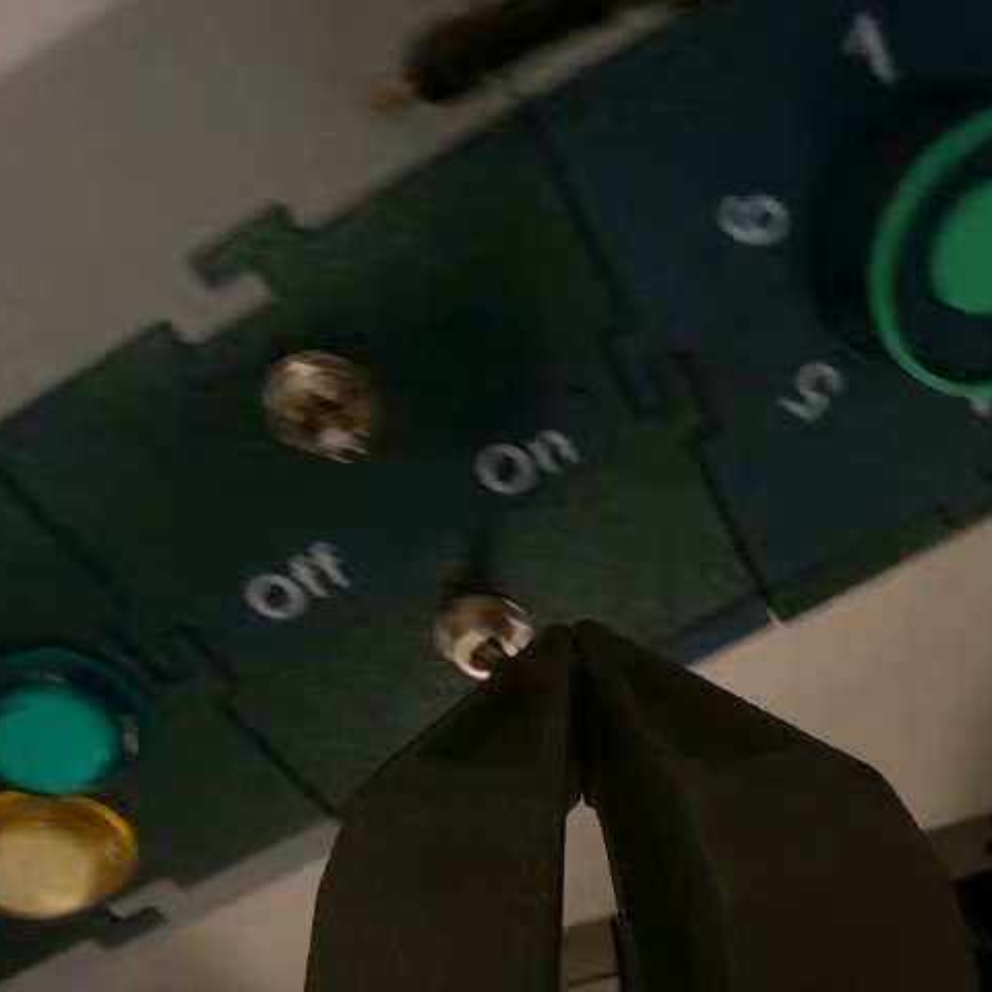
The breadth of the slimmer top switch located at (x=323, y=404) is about 1.8 cm.
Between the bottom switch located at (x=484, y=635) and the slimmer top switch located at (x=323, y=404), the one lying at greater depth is the bottom switch.
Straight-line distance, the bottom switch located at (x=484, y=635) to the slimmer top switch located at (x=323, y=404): 5.2 cm.
